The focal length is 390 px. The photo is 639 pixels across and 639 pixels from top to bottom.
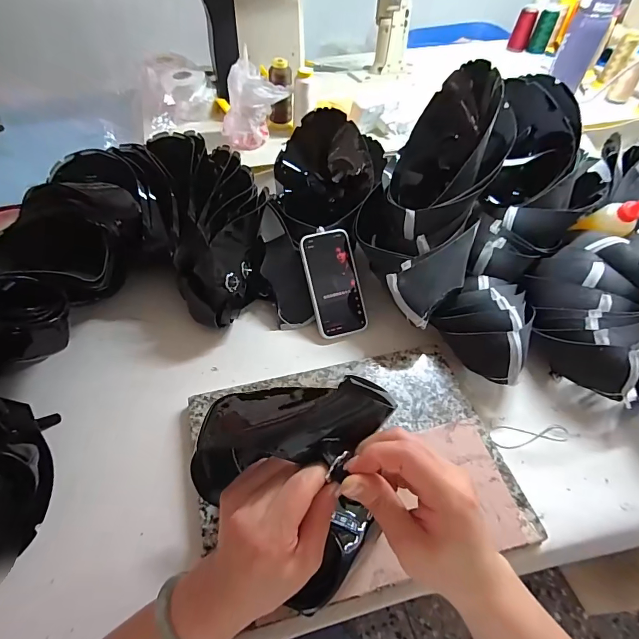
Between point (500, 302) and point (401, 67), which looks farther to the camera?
point (401, 67)

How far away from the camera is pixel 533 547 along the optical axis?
45.5 centimetres

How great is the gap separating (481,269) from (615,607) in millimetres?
976

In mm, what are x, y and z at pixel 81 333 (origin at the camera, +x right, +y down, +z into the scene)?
(-387, 24, 603)

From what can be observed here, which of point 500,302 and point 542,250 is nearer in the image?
point 500,302

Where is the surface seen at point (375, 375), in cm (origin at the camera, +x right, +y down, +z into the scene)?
(7.8, 8.3, 56.9)

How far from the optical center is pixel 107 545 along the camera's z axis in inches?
16.60

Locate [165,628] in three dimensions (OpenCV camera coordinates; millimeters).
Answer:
(-109, 219, 255)

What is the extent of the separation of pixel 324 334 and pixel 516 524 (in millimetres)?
352

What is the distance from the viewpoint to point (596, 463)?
0.53m

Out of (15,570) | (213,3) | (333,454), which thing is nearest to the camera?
(333,454)

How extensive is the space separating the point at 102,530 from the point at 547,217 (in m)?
0.79

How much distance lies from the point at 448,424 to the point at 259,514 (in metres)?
0.35

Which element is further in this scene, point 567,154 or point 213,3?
point 213,3

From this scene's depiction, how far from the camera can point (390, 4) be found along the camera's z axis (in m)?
0.96

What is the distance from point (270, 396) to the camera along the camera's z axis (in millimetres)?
313

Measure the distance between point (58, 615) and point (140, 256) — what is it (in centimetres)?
49.0

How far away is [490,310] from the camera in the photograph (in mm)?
556

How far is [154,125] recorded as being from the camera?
0.84 metres

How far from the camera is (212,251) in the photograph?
22.04 inches

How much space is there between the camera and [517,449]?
533 millimetres

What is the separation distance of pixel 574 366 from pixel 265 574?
1.750ft

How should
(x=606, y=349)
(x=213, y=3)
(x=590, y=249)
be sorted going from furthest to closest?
1. (x=213, y=3)
2. (x=590, y=249)
3. (x=606, y=349)
